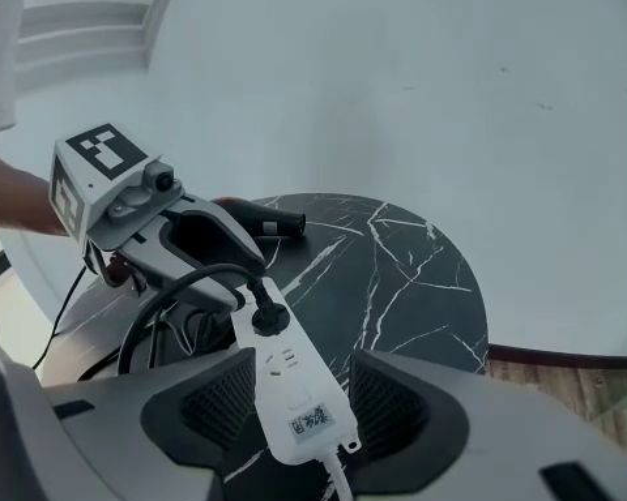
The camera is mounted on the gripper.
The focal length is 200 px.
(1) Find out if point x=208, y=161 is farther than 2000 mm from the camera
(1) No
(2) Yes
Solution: (1) No
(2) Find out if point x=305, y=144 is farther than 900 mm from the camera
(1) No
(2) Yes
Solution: (1) No
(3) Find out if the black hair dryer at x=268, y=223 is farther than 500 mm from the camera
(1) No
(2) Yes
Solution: (1) No
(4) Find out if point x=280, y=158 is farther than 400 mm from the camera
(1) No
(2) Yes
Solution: (2) Yes
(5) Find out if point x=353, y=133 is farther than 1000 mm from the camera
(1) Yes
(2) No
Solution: (2) No
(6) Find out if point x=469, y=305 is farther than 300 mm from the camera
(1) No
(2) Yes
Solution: (1) No
